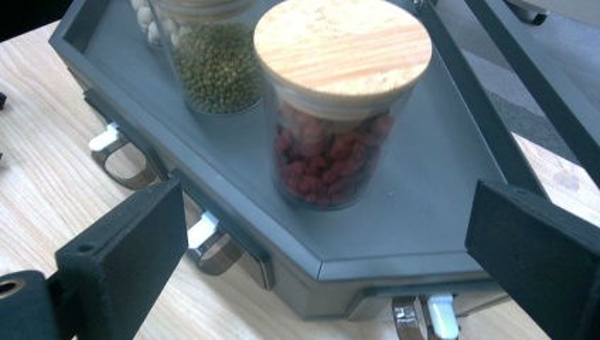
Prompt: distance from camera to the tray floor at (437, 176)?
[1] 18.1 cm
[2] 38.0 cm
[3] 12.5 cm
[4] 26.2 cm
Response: [1] 18.1 cm

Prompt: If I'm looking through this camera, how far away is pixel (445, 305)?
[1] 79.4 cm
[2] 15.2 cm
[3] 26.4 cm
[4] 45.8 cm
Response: [2] 15.2 cm

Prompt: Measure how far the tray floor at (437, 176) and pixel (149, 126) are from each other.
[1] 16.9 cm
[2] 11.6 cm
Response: [1] 16.9 cm

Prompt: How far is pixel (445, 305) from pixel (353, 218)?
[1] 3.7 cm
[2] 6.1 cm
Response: [2] 6.1 cm

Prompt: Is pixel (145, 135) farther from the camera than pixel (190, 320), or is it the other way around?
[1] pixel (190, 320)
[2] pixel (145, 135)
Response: [1] pixel (190, 320)

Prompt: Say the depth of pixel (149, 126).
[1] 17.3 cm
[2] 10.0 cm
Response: [1] 17.3 cm

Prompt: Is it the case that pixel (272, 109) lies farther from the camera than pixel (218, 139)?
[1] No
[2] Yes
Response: [1] No

